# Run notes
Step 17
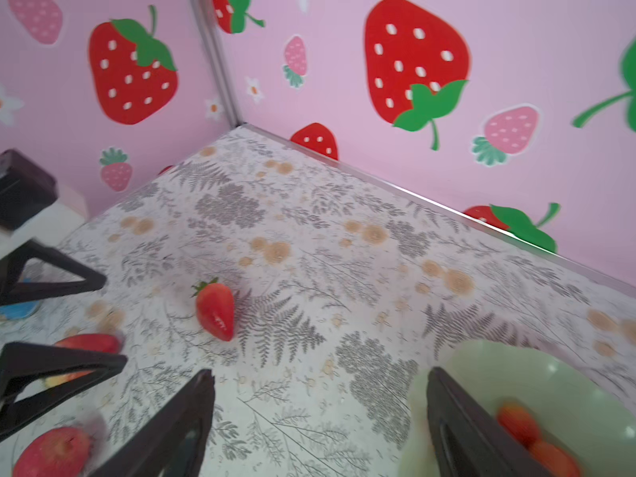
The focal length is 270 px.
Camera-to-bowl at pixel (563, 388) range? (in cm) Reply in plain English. It's roughly 26.8 centimeters from the lens.
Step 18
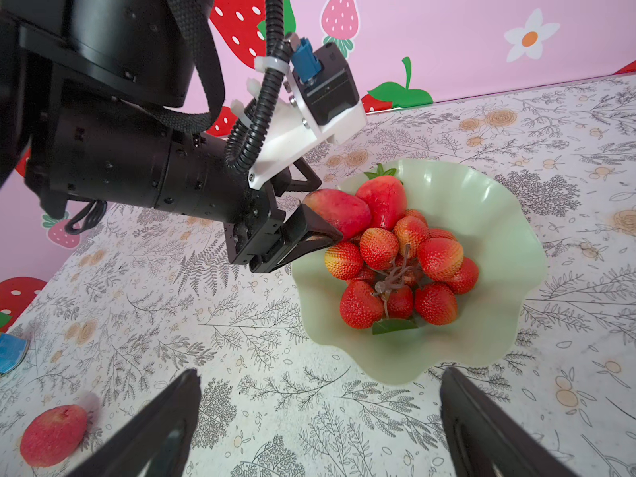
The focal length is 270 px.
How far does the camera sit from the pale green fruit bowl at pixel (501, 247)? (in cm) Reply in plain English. The pale green fruit bowl at pixel (501, 247) sits about 24.9 centimeters away.
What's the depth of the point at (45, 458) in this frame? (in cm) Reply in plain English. I'd say 30.9 centimeters.
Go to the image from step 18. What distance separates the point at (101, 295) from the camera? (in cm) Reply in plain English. It's roughly 49.7 centimeters from the lens.
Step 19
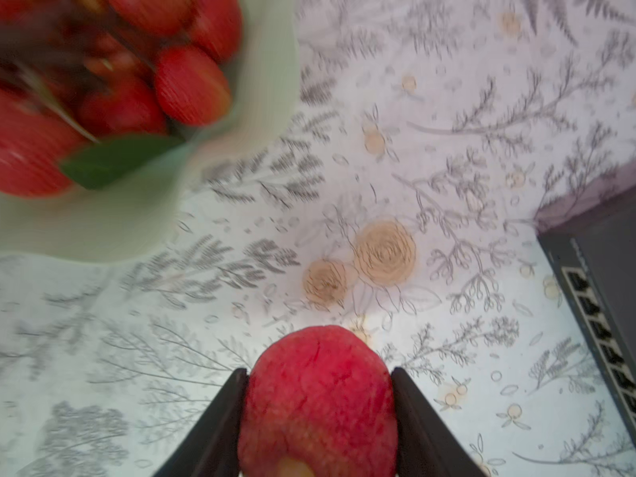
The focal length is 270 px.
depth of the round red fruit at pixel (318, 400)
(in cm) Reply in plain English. 7.7 centimeters from the camera.
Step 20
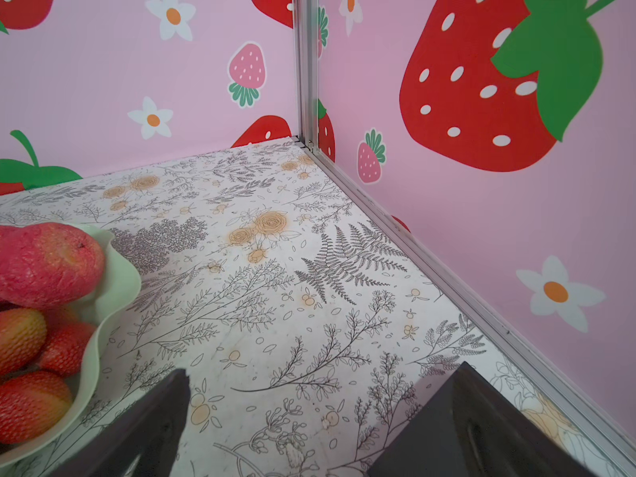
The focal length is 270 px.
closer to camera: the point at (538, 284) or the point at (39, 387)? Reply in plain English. I'd say the point at (39, 387).
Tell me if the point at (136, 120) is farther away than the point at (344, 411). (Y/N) Y
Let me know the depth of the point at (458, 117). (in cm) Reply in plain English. Roughly 26.8 centimeters.
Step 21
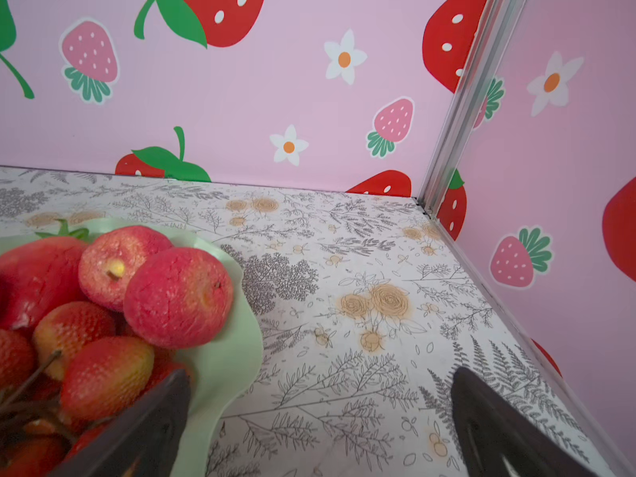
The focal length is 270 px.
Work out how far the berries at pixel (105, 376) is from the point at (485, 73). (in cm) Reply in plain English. Close to 52.8 centimeters.
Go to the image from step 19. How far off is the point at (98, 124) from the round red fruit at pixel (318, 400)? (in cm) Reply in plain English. Roughly 14.9 centimeters in a straight line.
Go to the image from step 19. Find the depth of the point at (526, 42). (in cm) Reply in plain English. I'd say 17.1 centimeters.
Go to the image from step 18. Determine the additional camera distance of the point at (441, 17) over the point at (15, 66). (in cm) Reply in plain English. by 28.8 centimeters
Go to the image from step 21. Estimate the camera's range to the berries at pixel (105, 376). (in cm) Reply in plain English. Close to 12.9 centimeters.
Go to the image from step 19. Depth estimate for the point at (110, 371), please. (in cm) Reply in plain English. Looks like 16.6 centimeters.
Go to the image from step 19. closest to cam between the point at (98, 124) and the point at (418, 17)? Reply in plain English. The closer one is the point at (98, 124).
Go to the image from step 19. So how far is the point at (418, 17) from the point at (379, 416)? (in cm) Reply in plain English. I get 21.1 centimeters.
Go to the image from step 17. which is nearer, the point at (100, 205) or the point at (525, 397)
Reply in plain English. The nearer one is the point at (525, 397).
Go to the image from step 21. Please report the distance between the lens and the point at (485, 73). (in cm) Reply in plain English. That's 39.1 centimeters.
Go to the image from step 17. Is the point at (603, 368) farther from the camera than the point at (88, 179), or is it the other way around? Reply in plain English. The farther one is the point at (88, 179).
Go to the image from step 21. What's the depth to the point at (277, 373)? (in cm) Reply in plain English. Estimated at 21.2 centimeters.
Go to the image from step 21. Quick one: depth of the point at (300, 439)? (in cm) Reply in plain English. 18.1 centimeters from the camera.
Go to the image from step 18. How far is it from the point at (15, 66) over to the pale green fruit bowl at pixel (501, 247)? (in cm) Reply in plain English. Looks like 33.2 centimeters.
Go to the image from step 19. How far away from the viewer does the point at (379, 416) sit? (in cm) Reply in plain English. I'd say 7.9 centimeters.
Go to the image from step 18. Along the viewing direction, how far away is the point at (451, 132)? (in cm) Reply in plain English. Depth: 40.5 centimeters.
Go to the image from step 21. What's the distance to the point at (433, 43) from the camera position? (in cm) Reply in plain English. Close to 38.8 centimeters.
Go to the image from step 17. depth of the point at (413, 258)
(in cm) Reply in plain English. Depth: 43.7 centimeters.
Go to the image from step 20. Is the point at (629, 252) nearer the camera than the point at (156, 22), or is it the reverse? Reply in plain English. The closer one is the point at (629, 252).
